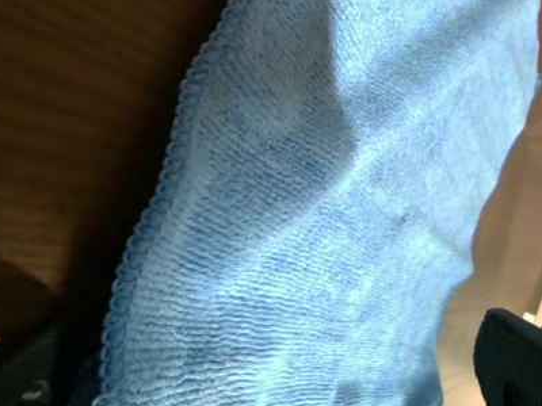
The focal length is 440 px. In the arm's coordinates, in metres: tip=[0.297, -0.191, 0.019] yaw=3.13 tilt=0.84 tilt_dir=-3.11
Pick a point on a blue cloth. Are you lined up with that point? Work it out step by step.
Blue cloth: at (358, 95)
Where the gripper would land if lowered vertically: (186, 281)
Offset right in the picture ≈ 0.078 m
Offset up in the picture ≈ 0.034 m
Picture right, in the arm's axes = (cos(yaw), sin(yaw)) = (cos(3.13), sin(3.13)) = (-1.000, 0.012)
Picture up, in the arm's axes = (-sin(yaw), cos(yaw)) = (-0.012, -1.000)
Move = offset right · picture right + offset up · picture up = 0.078 · (-1.000, 0.012) + 0.034 · (-0.012, -1.000) = (-0.078, -0.033) m
Target = tip + move = (0.297, -0.191) + (-0.078, -0.033) = (0.219, -0.224) m
Distance to move = √((-0.078)² + (-0.033)²) = 0.085 m
Lined up (within 0.02 m)? 0.085 ≥ 0.02, so no
